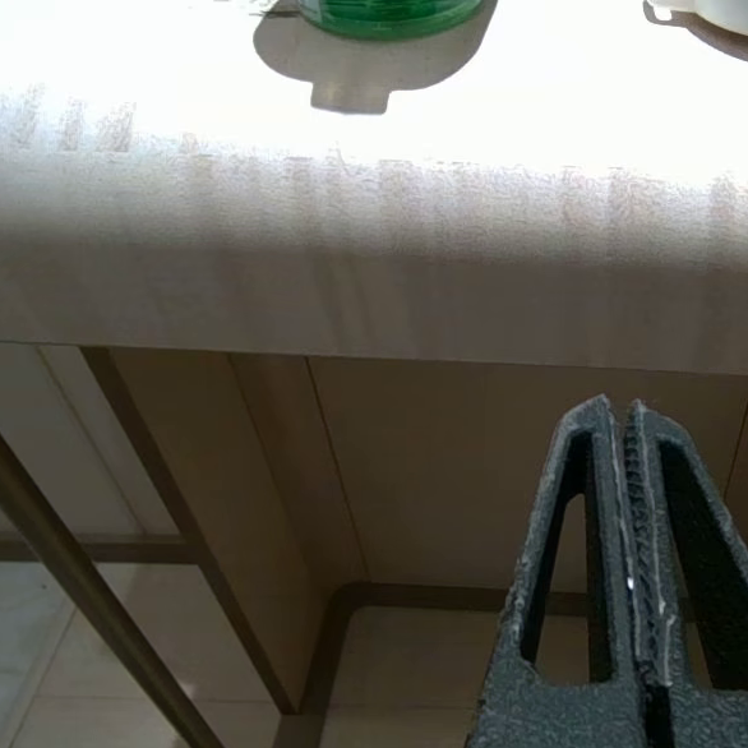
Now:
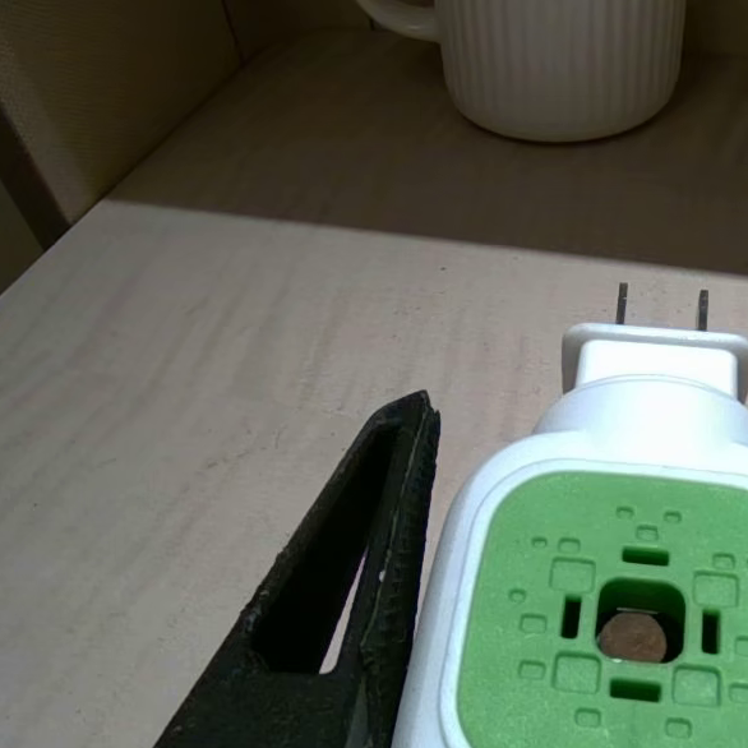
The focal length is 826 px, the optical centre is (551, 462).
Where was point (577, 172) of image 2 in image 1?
out of view
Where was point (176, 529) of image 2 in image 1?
out of view
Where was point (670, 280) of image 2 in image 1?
out of view
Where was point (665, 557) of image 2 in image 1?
out of view
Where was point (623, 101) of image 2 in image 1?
out of view
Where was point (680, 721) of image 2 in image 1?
out of view
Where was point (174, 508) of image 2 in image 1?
out of view
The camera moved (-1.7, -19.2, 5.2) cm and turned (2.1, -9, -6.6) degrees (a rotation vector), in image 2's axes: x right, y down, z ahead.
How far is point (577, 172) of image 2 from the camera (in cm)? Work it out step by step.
In image 1: out of view, so can't triangulate
Depth by eye ≈ 29.4 cm
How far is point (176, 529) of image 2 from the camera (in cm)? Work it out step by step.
In image 1: out of view, so can't triangulate
Depth by eye ≈ 20.0 cm
